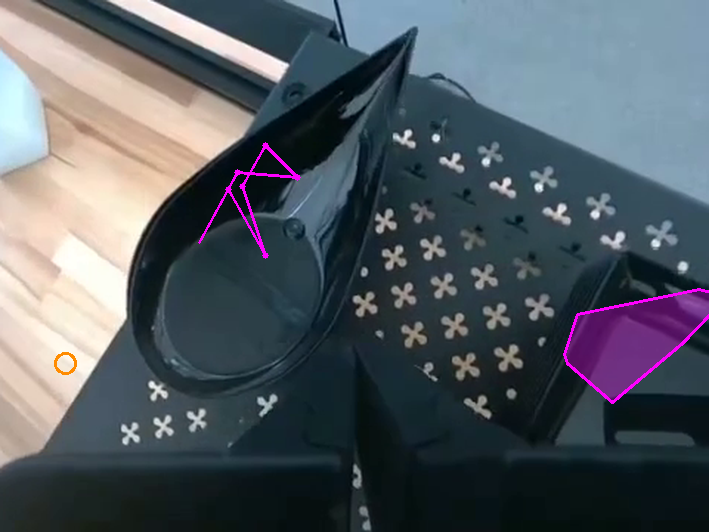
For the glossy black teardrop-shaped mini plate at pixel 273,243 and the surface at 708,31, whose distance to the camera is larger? The surface at 708,31.
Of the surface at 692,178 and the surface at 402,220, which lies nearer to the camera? The surface at 402,220.
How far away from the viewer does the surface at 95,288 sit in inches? 11.7 in.
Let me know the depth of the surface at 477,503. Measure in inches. 1.8 in.
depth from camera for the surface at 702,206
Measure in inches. 5.1 in.
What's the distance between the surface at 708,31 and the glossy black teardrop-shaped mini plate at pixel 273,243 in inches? 52.8 in.
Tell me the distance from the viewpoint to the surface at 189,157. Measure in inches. 12.1 in.
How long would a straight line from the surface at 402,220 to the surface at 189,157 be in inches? 8.5 in.
